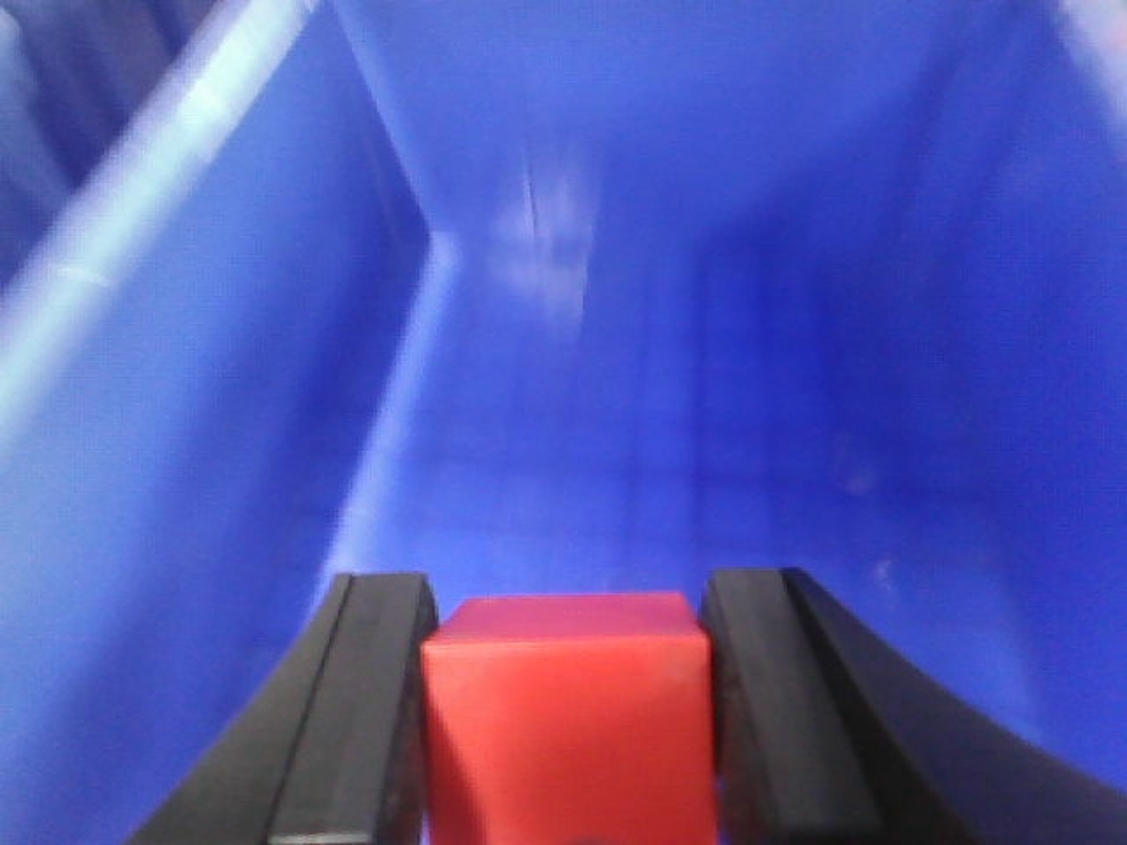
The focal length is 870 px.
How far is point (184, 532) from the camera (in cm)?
31.0
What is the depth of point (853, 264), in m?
0.488
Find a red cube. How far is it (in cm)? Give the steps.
Pixel: (569, 712)
Edges: (428, 726), (710, 718)
Size in the image = √((710 − 428)² + (726 − 718)²) = 282 px
True size ≈ 3.1 cm
Distance = focal length × true size ÷ size in the image = 870 × 3.1 ÷ 282 = 9.6 cm
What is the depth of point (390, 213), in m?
0.492
